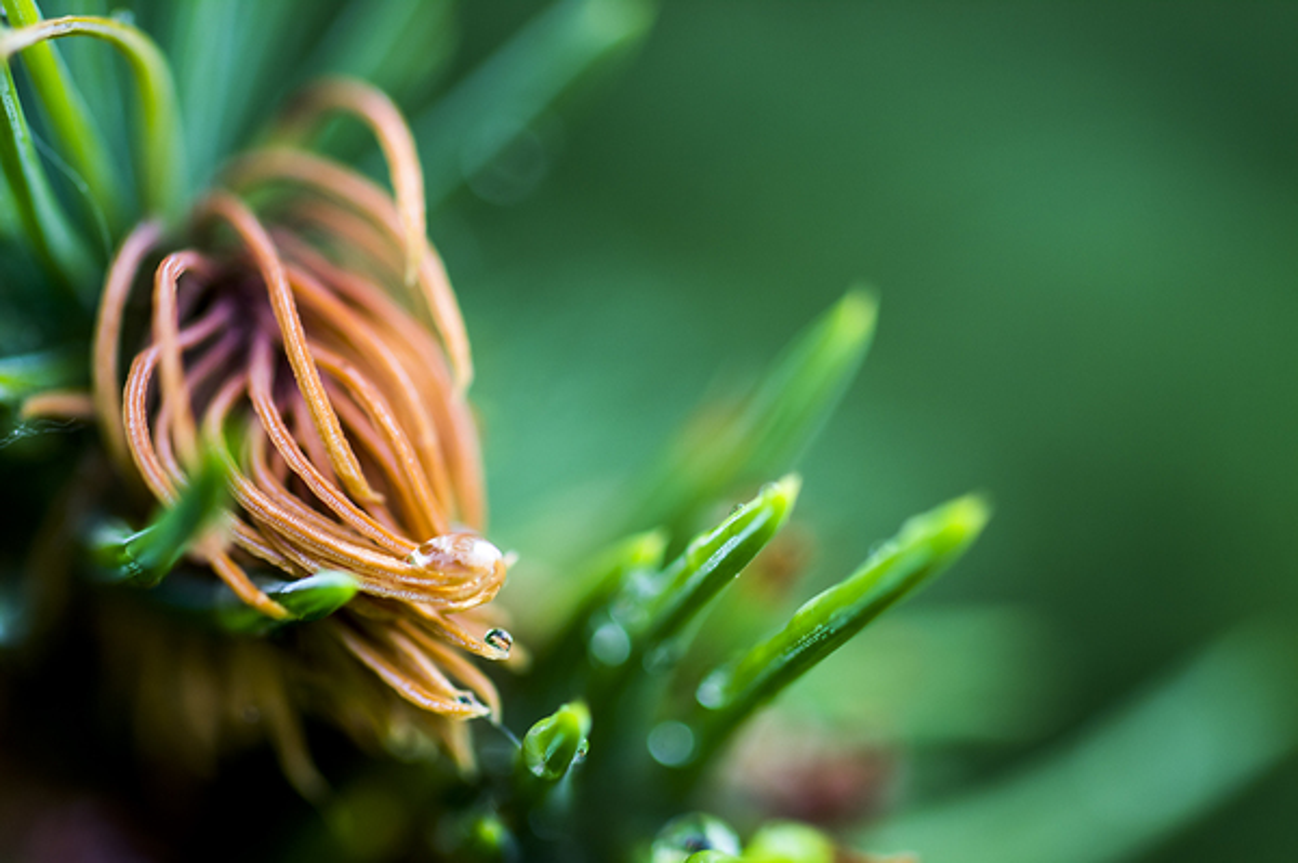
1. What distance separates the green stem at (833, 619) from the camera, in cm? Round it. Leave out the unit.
5
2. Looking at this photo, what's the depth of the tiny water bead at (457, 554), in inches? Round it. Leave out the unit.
2
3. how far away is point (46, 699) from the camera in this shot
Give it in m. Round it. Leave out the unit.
0.06
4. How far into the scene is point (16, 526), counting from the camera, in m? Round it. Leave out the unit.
0.06
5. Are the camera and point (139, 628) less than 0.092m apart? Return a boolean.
True
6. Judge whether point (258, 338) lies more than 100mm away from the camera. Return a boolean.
False
